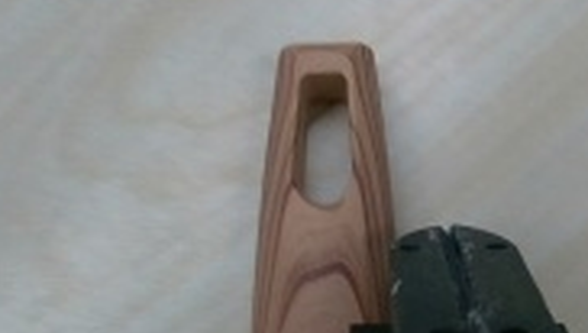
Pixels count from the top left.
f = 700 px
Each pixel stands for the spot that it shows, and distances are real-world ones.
How far is the spot at (273, 108) from the spot at (172, 50)?

The distance is about 2.1 cm.

Point to a wooden handle.

(315, 250)

Does the spot at (337, 198) sit beyond the 8 cm mark from the camera? (Y/N)

Y

